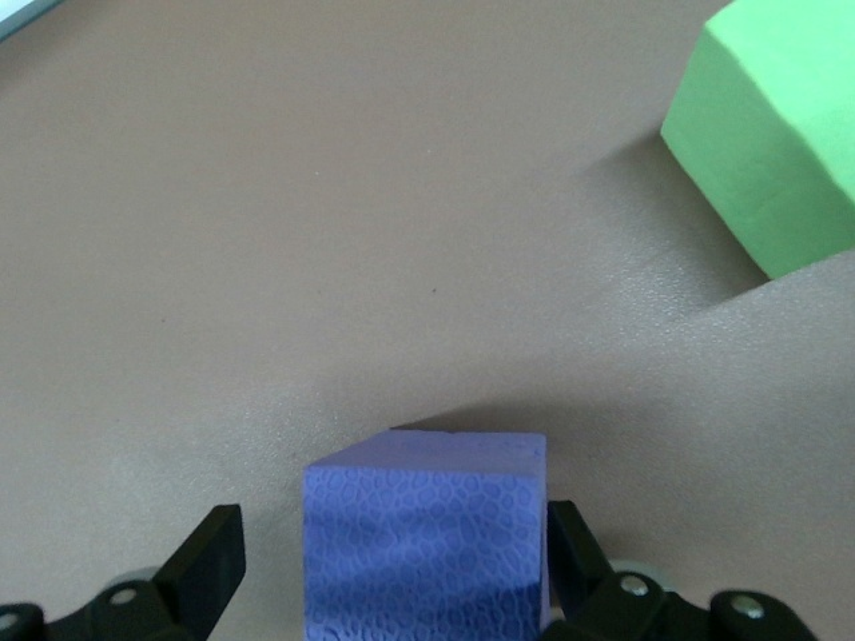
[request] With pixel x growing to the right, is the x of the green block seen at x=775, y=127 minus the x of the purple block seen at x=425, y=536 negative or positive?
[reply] positive
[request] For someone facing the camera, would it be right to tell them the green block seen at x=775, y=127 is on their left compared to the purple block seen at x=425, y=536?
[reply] yes
